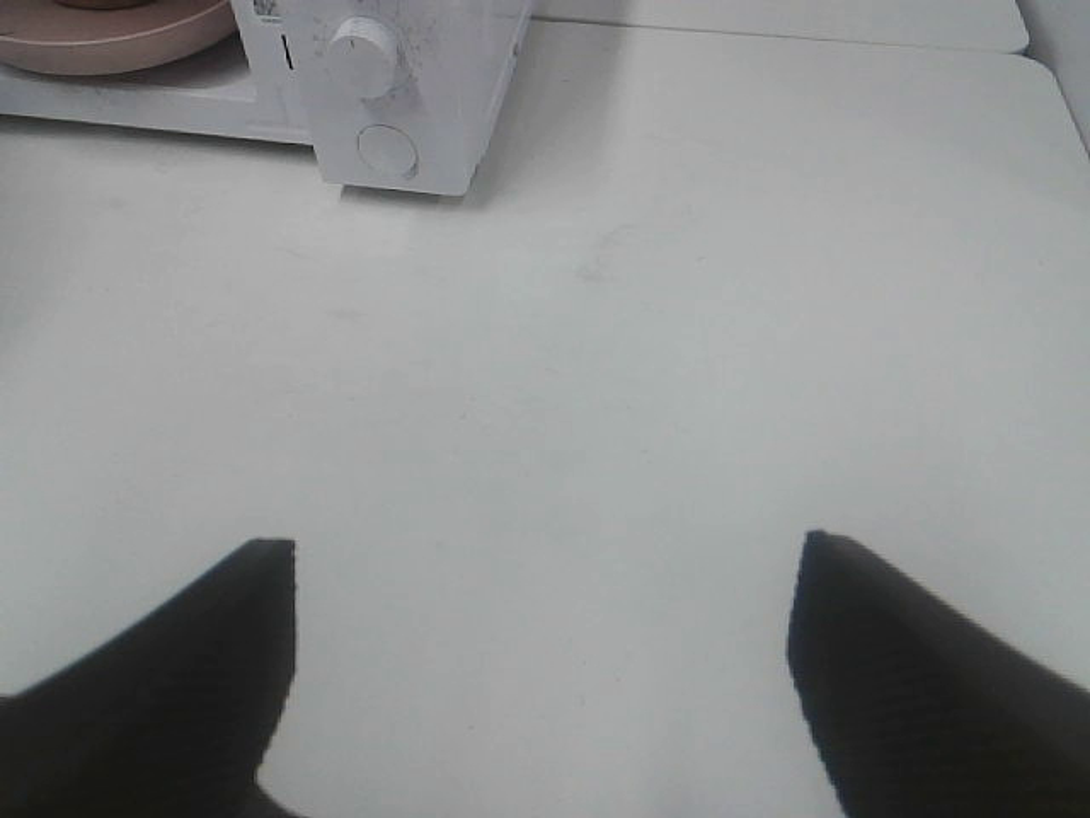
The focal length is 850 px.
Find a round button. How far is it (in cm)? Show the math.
Position in the image: (365, 50)
Opposite edges: (327, 57), (399, 57)
Span in the image = 399 - 327 = 72 px
Real span: about 3.7 cm
Depth = focal length * real span / span in the image = 850 * 3.7 / 72 = 43.7 cm
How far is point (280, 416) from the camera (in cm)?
43.6
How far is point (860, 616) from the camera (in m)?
0.099
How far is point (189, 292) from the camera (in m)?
0.493
